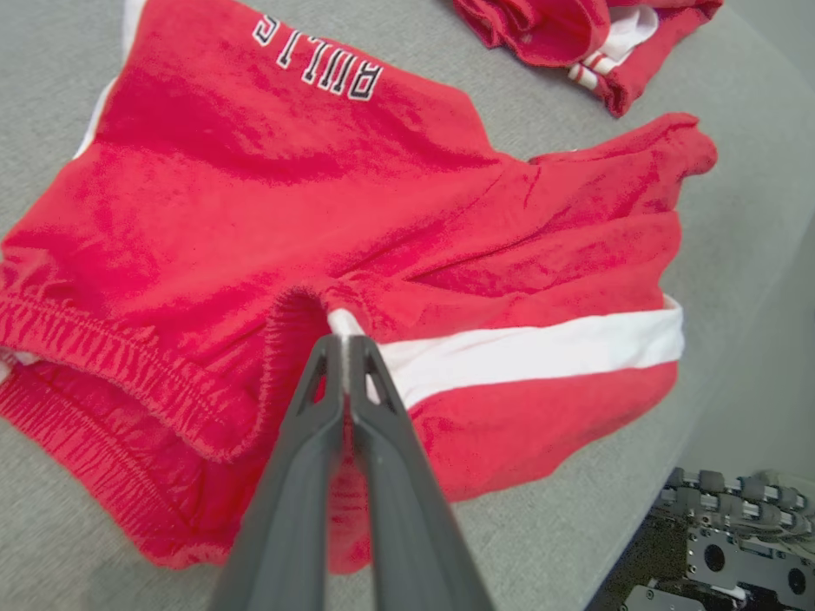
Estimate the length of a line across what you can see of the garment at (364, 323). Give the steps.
Physical size ≈ 27.7 cm
Endpoints: (10, 232), (658, 400)
Size in pixels = √((658 − 10)² + (400 − 232)²) = 669 px
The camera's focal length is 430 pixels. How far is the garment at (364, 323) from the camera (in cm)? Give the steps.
Depth = focal length × physical size ÷ size in pixels = 430 × 27.7 ÷ 669 = 17.8 cm
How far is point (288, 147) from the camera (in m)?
0.193
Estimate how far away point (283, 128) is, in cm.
19.1
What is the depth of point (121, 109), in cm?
18.3
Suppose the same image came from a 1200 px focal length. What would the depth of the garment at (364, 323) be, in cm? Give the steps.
Depth = focal length × physical size ÷ size in pixels = 1200 × 27.7 ÷ 669 = 49.7 cm
